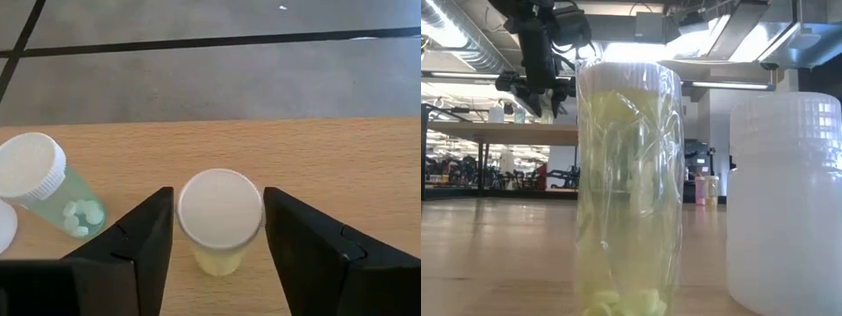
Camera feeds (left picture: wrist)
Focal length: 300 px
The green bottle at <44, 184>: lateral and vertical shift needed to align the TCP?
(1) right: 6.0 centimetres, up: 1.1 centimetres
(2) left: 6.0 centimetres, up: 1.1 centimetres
(2) left: 6.0 centimetres, up: 1.1 centimetres
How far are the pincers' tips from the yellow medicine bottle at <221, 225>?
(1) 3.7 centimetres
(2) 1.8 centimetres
(2) 1.8 centimetres
